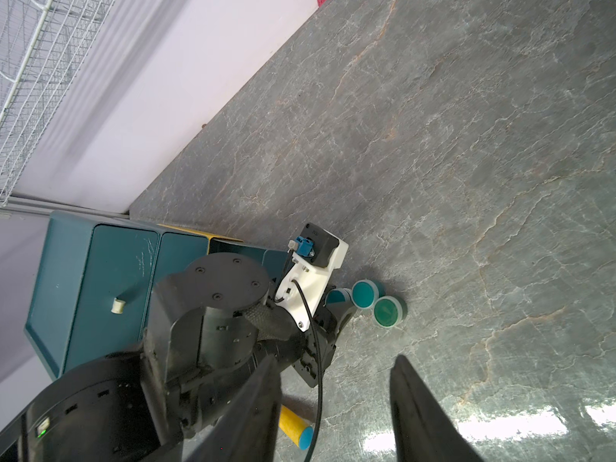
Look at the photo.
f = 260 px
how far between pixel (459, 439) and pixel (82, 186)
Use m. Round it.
0.95 m
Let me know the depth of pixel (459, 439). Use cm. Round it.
6 cm
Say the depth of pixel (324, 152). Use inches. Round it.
17 in
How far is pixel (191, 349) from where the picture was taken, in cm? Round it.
17 cm
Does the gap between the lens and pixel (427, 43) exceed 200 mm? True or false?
true
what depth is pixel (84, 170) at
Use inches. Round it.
28 in
